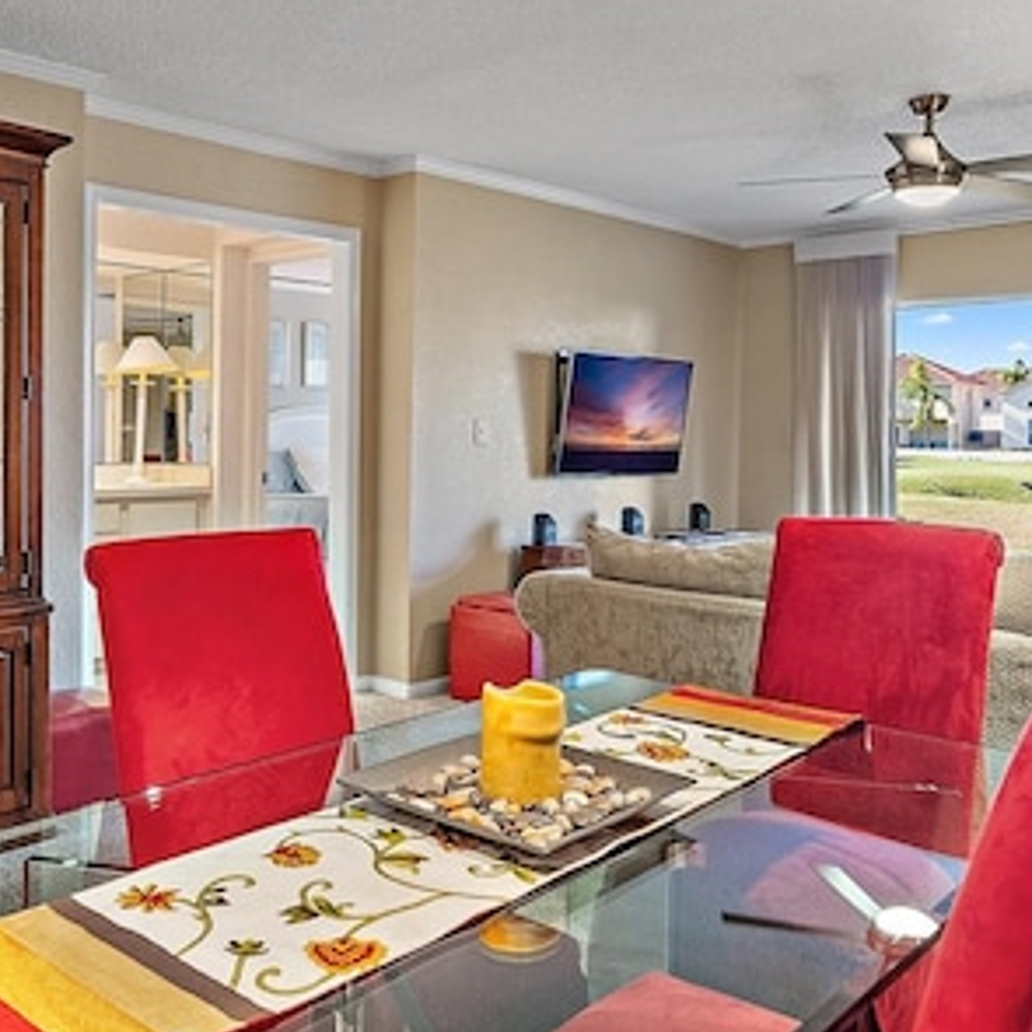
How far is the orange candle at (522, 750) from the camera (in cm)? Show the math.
Endpoints: (522, 680), (522, 805)
True size ≈ 18.5 cm
Apparent size = 805 − 680 = 125 px
Focal length ≈ 1140 px
Depth = focal length × true size ÷ apparent size = 1140 × 18.5 ÷ 125 = 168.7 cm
